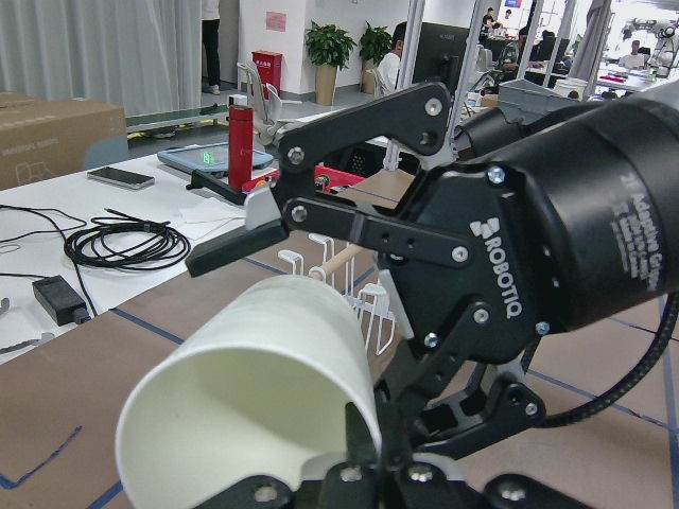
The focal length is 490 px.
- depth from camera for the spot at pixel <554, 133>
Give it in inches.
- 7 inches
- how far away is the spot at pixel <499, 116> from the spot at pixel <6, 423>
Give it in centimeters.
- 55 centimeters
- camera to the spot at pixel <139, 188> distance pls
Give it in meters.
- 1.28 meters
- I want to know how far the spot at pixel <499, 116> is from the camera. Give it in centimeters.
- 26 centimeters
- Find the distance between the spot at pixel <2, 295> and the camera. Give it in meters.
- 0.81 meters
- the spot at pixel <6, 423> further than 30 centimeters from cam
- Yes
